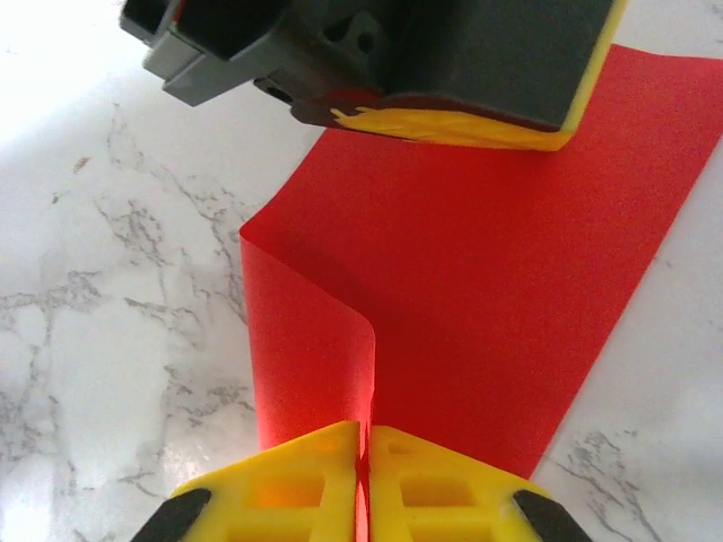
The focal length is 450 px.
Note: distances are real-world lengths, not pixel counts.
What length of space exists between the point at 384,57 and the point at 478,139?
0.110 ft

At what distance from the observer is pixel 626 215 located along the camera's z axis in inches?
4.22

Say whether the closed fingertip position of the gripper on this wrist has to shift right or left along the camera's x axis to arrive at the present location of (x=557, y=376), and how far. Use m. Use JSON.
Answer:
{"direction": "right", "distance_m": 0.044}

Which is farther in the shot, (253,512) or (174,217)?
(174,217)

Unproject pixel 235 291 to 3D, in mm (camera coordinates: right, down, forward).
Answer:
(-37, 5, 132)

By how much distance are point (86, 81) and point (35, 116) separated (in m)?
0.026

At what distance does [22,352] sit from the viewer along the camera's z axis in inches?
5.71

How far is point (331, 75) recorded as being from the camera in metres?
0.065

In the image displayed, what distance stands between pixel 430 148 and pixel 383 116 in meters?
0.048

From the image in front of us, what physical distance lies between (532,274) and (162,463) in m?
0.110

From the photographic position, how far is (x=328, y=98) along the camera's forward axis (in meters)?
0.077

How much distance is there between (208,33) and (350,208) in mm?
64

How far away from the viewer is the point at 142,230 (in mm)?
149

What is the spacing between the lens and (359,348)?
11.5cm

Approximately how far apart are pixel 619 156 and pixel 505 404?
0.069 metres

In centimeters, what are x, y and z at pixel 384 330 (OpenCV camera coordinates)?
(0.6, 1.4, 11.4)

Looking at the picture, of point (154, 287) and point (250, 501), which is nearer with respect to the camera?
point (250, 501)

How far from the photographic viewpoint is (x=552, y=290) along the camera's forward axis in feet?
0.348

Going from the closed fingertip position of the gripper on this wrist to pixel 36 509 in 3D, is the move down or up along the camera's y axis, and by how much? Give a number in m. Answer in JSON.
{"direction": "down", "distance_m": 0.031}

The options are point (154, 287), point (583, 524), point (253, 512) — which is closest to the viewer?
point (253, 512)

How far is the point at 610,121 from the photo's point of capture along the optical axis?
0.115m

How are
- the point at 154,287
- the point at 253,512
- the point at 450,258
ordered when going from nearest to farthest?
the point at 253,512 → the point at 450,258 → the point at 154,287

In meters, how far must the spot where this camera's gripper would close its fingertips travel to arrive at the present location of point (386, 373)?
0.022

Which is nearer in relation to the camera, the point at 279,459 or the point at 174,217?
the point at 279,459

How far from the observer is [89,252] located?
152 mm

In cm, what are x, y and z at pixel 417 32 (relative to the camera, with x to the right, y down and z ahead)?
(0.9, -3.8, 6.8)

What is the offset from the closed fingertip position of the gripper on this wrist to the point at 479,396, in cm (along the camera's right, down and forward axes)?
(2.7, -0.8, 1.0)
